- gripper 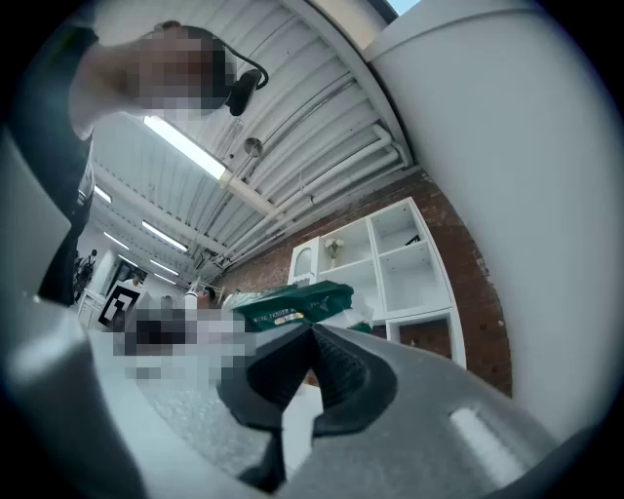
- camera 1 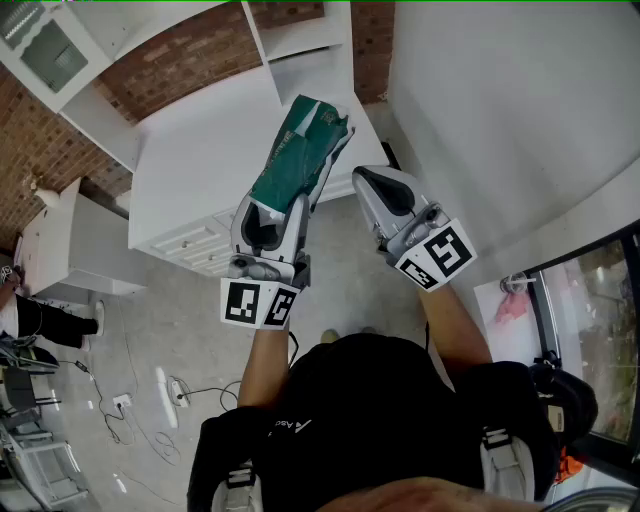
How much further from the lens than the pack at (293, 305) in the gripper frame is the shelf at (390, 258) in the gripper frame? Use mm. 612 mm.
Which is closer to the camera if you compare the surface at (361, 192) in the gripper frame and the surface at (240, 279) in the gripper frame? the surface at (361, 192) in the gripper frame
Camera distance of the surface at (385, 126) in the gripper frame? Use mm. Around 1124 mm.
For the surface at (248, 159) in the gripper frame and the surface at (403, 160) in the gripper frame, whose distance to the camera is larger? The surface at (248, 159) in the gripper frame, I'd say.
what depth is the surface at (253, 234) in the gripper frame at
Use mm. Estimated at 2260 mm.
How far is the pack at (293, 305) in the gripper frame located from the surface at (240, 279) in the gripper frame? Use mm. Approximately 3131 mm.
